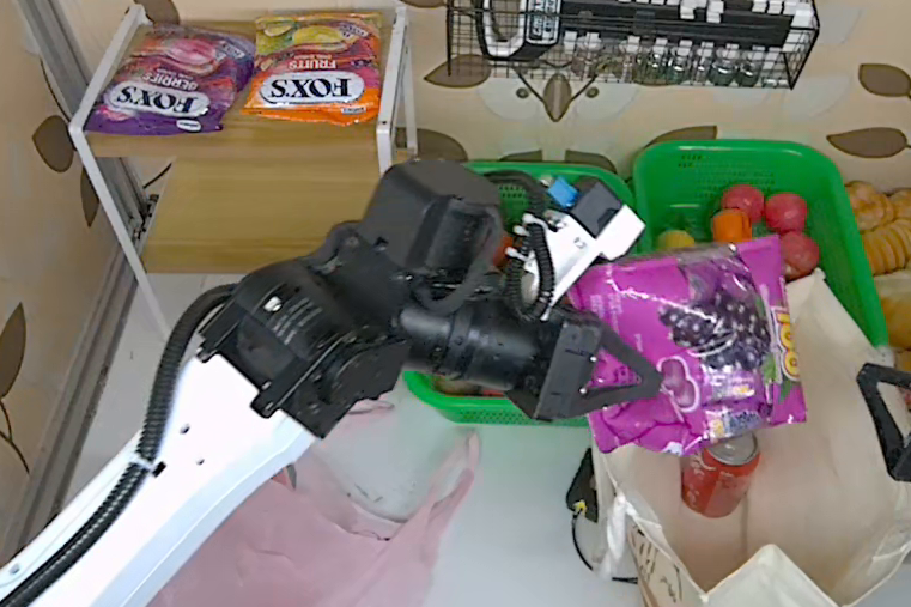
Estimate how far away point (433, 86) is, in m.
1.105
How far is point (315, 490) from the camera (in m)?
0.941
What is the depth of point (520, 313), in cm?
51.9
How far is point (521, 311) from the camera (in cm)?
51.9
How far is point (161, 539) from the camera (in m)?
0.411
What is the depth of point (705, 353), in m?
0.567
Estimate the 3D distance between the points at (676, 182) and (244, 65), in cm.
56.7
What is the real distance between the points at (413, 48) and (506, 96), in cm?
27.1
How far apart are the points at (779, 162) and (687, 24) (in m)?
0.389
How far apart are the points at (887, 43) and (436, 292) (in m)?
0.809
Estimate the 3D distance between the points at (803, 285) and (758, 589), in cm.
26.5
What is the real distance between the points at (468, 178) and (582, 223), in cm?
8.4
